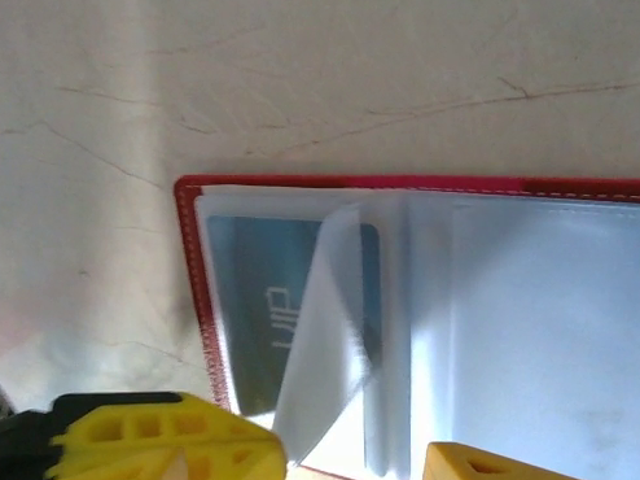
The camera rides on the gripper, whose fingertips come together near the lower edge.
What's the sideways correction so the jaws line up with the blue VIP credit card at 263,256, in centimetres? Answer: 1.1 centimetres left or so.
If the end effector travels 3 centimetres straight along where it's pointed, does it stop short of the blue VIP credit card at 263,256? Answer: Yep.
